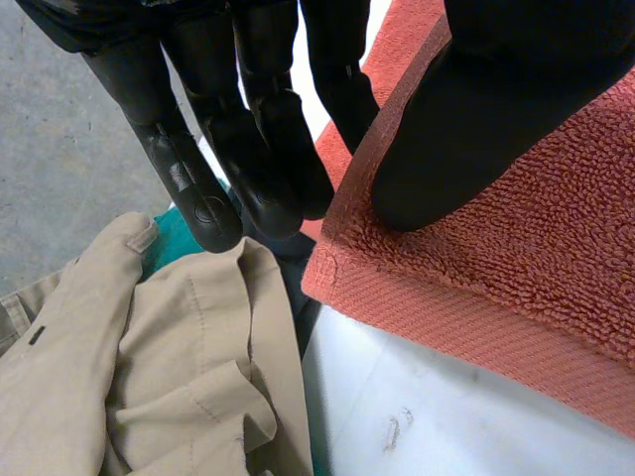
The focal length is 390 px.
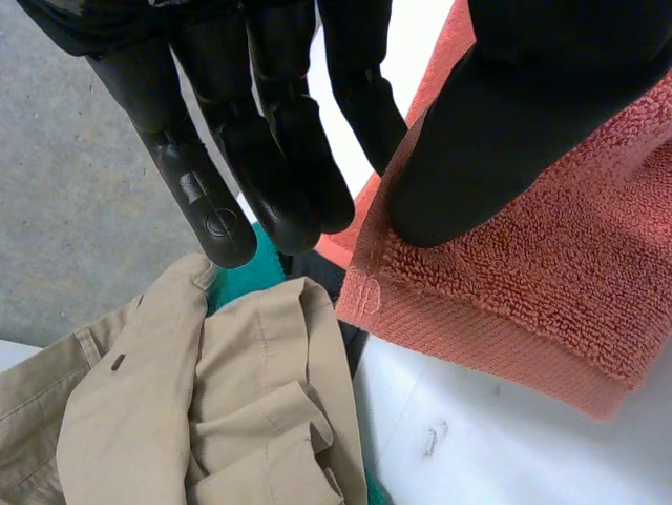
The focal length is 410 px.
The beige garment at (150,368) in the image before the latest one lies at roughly 23.9 cm from the camera.
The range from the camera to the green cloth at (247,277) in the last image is 37.8 cm.
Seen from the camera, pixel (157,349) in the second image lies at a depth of 32.1 cm.
